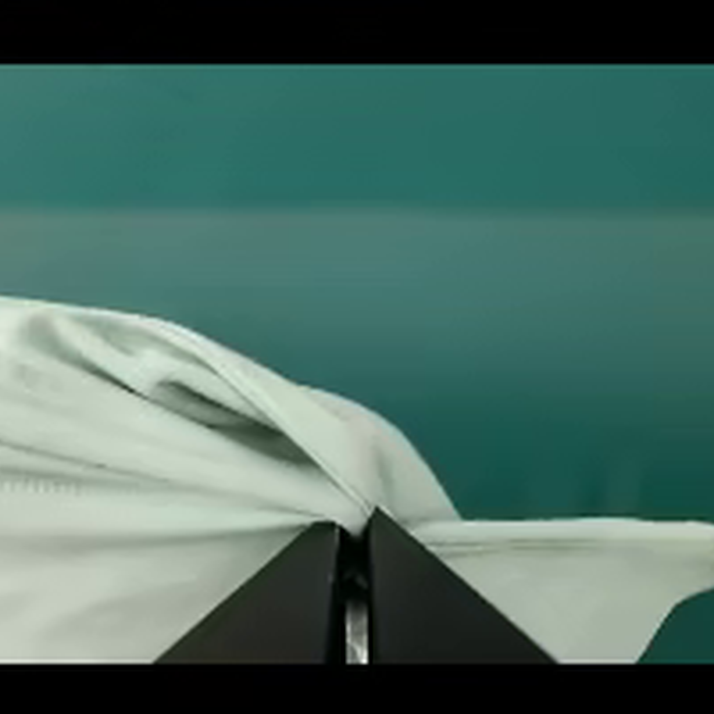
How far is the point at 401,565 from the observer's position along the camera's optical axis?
0.133m

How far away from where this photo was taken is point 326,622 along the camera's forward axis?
120 mm

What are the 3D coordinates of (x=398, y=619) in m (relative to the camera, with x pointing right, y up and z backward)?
(0.006, -0.037, -0.115)

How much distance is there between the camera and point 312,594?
0.122m

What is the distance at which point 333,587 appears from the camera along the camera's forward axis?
13.0 cm

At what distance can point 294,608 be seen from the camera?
0.383 feet

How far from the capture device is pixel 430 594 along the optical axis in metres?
0.121

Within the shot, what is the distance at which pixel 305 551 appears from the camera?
14.0cm

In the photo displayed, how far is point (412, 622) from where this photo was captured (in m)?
0.113

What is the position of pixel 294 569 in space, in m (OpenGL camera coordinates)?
(-0.010, -0.035, -0.131)

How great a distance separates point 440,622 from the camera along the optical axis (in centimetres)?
11.2
